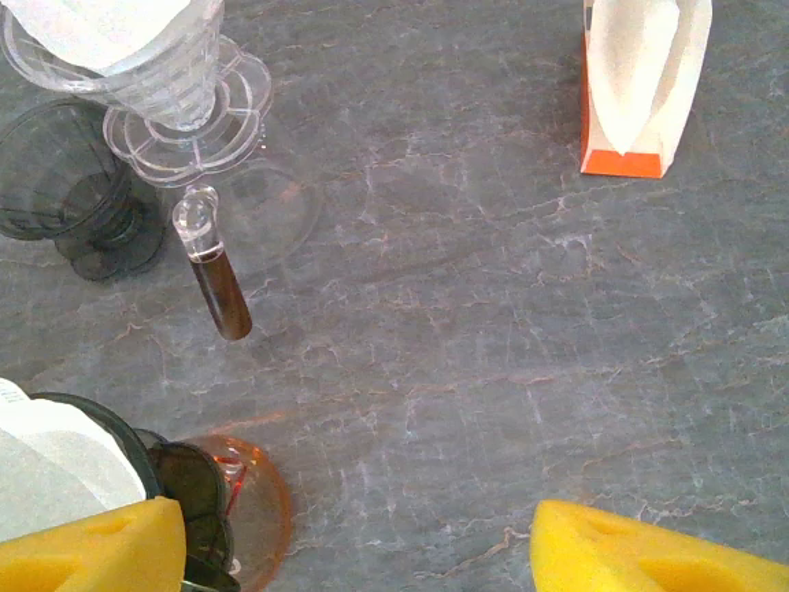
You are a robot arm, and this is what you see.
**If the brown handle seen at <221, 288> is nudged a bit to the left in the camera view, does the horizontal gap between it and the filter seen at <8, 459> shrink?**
yes

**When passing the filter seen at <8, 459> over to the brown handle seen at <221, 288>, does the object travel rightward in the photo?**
yes

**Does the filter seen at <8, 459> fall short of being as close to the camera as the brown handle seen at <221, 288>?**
no

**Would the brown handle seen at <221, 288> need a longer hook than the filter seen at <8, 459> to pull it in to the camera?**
yes

